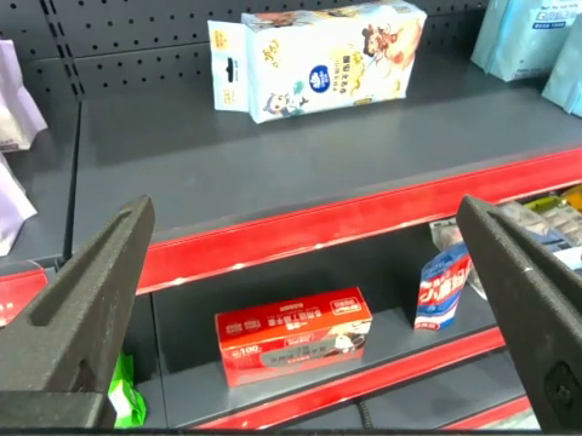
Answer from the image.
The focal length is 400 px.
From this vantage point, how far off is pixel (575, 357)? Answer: about 3.1 inches
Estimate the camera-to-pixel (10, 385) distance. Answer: about 2.5 inches
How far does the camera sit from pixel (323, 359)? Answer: about 26.3 inches
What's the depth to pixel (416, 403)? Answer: about 40.4 inches
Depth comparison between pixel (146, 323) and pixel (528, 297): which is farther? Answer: pixel (146, 323)
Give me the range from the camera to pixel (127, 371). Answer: about 25.0 inches
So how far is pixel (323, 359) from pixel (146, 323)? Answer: about 13.9 inches
